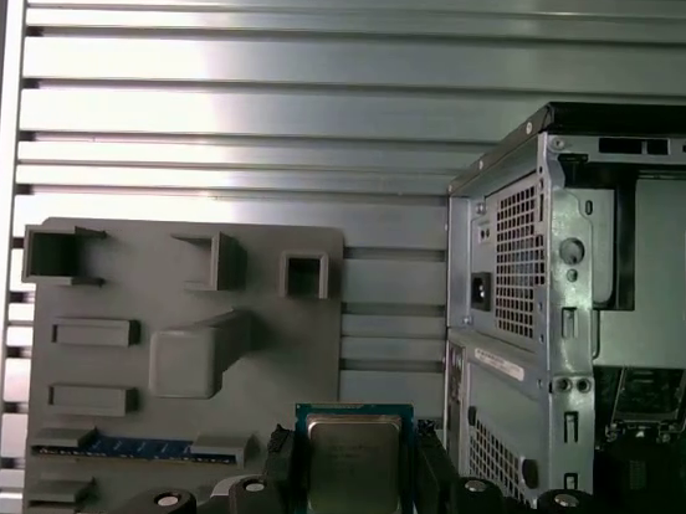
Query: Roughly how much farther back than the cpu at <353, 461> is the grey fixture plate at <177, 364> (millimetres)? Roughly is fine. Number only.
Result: 56
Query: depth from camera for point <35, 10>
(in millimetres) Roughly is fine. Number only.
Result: 358
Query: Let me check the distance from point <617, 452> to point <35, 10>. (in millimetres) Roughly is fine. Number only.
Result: 525
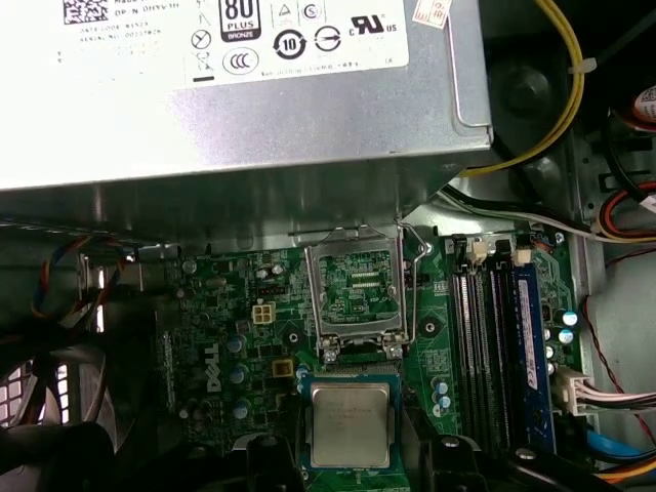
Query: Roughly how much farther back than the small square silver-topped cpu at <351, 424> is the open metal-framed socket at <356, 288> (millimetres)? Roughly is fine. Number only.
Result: 75
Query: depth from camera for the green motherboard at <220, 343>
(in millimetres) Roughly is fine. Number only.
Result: 226
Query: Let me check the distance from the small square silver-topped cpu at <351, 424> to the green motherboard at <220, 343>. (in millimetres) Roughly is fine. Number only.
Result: 104
